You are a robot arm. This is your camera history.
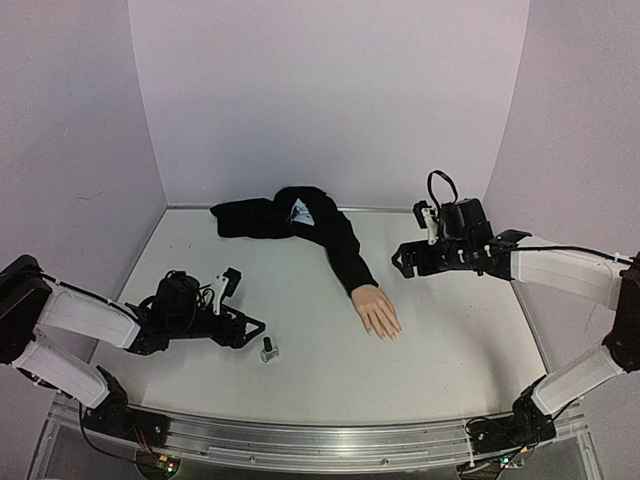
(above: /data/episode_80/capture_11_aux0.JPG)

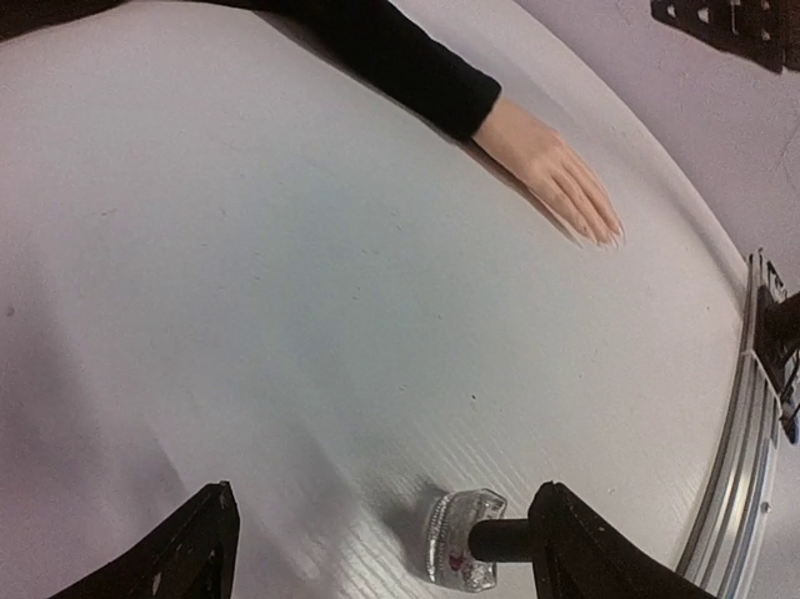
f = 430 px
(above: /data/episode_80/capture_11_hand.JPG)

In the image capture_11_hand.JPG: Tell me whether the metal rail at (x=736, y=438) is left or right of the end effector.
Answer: Right.
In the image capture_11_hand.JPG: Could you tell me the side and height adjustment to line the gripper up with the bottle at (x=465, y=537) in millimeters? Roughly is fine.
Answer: Slide 28 millimetres to the right and 55 millimetres down.
